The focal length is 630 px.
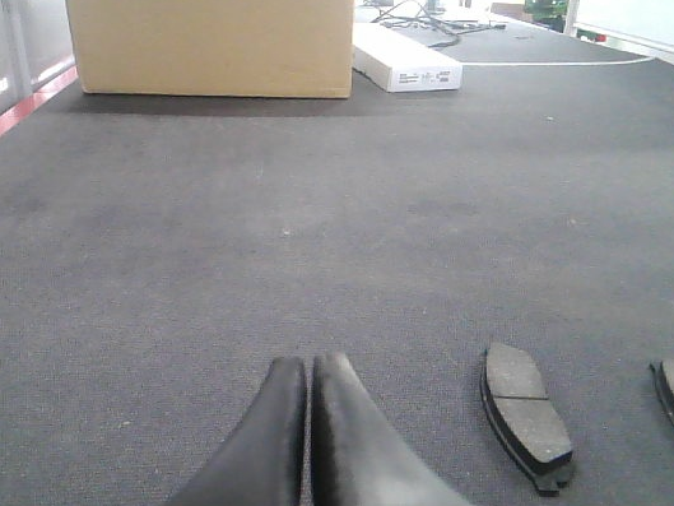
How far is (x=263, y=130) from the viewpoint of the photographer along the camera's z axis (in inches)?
35.19

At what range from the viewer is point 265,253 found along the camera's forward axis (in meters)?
0.539

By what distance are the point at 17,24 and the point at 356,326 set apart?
956mm

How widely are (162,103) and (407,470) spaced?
101.4 centimetres

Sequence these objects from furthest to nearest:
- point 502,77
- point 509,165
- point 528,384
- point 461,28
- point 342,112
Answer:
point 461,28
point 502,77
point 342,112
point 509,165
point 528,384

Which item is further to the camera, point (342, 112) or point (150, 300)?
point (342, 112)

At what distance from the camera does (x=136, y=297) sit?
1.532 ft

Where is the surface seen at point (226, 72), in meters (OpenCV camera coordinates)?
(-0.187, -0.305, 1.048)

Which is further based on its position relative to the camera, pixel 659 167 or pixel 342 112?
pixel 342 112

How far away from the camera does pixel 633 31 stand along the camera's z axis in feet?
5.350

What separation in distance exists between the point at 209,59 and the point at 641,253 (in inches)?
29.36

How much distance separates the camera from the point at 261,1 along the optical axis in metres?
1.008

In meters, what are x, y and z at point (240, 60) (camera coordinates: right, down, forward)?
(-0.162, -0.322, 1.042)

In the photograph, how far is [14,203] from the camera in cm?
62.2

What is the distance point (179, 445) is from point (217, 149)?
531 mm

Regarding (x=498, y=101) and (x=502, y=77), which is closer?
(x=498, y=101)

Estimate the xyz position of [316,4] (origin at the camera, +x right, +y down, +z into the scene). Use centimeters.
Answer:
(-3.3, -40.3, 101.5)

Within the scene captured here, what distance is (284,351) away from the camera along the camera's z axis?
1.358ft

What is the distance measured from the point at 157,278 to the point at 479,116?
66.5cm

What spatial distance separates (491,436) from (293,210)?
336mm

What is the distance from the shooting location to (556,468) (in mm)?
327

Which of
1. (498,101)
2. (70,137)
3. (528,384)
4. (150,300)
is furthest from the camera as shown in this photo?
(498,101)

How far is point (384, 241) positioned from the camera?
56.8 cm
